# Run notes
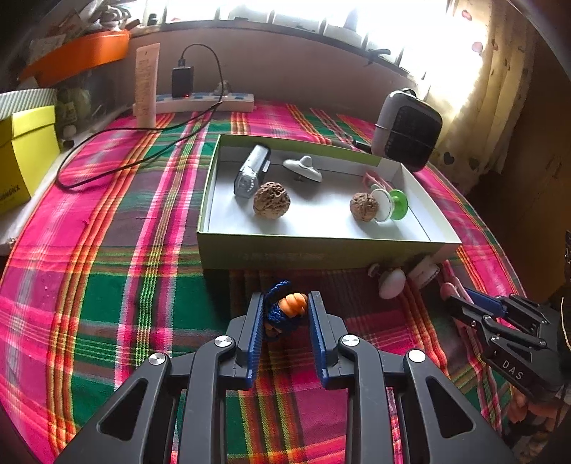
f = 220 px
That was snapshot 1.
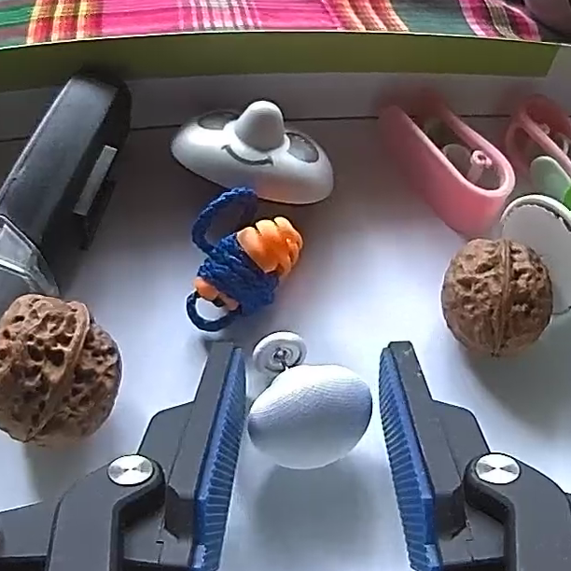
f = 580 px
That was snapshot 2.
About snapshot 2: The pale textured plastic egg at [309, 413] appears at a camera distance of 10 cm.
